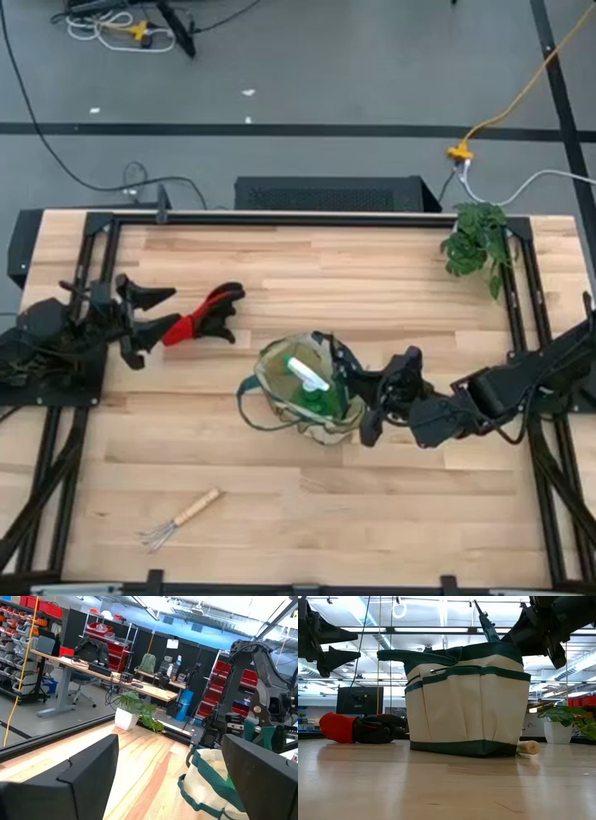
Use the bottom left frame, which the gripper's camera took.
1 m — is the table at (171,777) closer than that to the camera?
Yes
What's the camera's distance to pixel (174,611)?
Around 4.579 m.
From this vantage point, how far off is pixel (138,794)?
The camera is 0.406 m from pixel (138,794).
